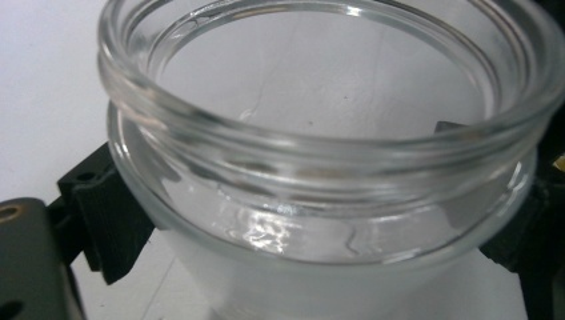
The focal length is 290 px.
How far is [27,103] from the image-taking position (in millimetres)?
209

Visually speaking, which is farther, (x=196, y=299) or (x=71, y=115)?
(x=71, y=115)

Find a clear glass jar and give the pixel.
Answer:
(320, 166)

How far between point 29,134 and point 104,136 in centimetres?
4.8

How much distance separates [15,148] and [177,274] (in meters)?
0.14

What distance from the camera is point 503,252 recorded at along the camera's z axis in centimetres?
7.6

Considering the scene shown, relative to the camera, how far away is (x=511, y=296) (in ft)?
0.56

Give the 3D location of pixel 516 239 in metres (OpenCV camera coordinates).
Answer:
(0.060, 0.020, 0.074)

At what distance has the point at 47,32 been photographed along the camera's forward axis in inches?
10.16

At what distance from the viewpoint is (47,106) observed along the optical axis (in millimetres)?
211

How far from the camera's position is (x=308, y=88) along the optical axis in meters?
0.26

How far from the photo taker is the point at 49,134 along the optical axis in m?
0.20

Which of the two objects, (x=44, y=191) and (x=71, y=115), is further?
(x=71, y=115)

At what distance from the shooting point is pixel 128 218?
0.08 metres

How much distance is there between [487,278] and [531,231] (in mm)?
133

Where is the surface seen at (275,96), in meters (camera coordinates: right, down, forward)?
(-0.007, -0.055, 0.250)

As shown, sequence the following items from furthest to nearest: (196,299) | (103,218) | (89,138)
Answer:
(89,138) → (196,299) → (103,218)

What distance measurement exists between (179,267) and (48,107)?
15.9cm
